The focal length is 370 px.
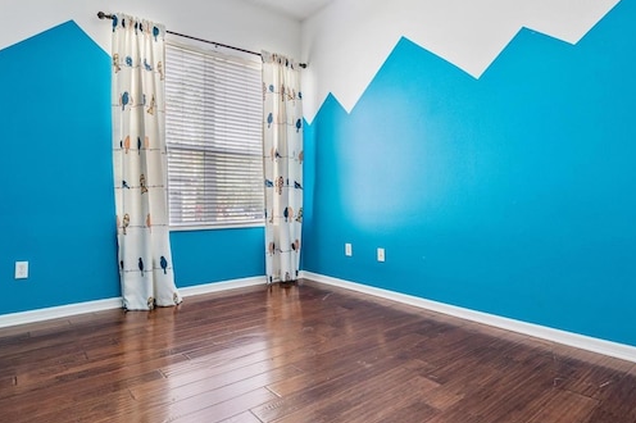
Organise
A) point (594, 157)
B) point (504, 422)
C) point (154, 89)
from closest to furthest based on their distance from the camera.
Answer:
point (504, 422)
point (594, 157)
point (154, 89)

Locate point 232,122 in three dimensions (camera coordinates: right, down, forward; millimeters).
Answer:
(-830, -855, 3449)

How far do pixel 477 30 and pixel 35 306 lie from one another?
3.57m

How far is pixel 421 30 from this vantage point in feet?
9.52

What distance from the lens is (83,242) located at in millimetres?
2578

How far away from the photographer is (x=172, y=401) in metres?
1.46

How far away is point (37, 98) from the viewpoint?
237 centimetres

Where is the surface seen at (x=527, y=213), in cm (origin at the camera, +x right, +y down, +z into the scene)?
(127, 1, 238)

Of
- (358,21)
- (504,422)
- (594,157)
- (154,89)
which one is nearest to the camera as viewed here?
(504,422)

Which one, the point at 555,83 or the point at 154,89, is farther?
the point at 154,89

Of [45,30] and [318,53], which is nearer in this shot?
[45,30]

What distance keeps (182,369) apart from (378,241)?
1.98m

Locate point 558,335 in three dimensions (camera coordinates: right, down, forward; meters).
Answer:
(1.37, 0.71, 2.26)

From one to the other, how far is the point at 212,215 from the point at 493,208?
7.39 ft

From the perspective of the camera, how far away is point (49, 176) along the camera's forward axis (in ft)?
7.96

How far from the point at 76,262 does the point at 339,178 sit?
92.5 inches

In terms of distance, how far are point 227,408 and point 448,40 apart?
2.73 m

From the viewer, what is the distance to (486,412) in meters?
1.49

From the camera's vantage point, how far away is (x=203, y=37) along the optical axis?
10.5 ft

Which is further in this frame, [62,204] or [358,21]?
[358,21]

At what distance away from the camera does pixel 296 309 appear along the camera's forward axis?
280cm

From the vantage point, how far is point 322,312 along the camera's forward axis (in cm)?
275

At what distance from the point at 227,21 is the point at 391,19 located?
1483mm
